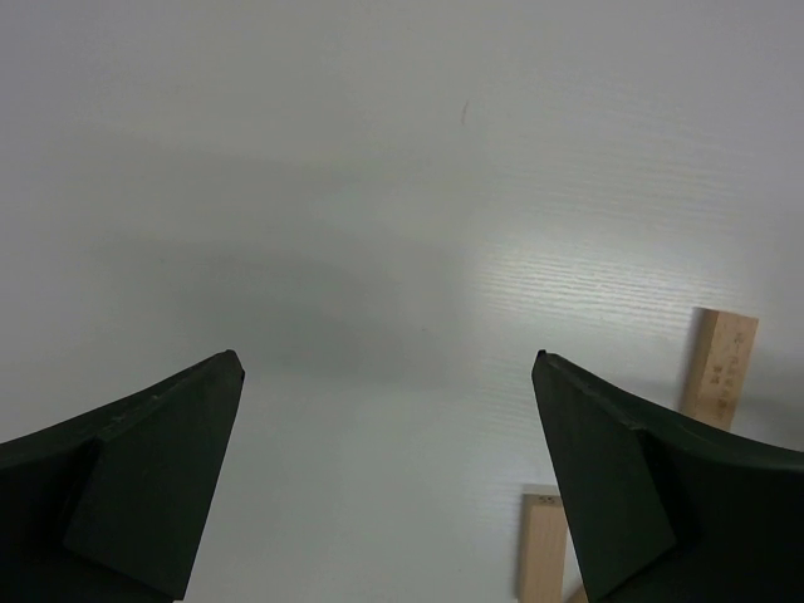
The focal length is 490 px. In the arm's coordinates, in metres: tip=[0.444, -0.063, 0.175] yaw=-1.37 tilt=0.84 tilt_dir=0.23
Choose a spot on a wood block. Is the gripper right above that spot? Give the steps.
Wood block: pixel (719, 364)
Where the gripper would land: (402, 322)
Error right in the image ≈ 0.191 m
Error up in the image ≈ -0.026 m
Image right, in the arm's axes = (cos(yaw), sin(yaw)) = (cos(-1.37), sin(-1.37)) = (0.199, -0.980)
Image up, in the arm's axes = (-sin(yaw), cos(yaw)) = (0.980, 0.199)
Move = error right * image right + error up * image up = 0.191 * (0.199, -0.980) + (-0.026) * (0.980, 0.199) = (0.013, -0.192) m
Target = tip + move = (0.444, -0.063) + (0.013, -0.192) = (0.457, -0.255) m
Length of the move = sqrt(0.013^2 + (-0.192)^2) = 0.192 m
Lined up (within 0.02 m)? 0.192 >= 0.02, so no
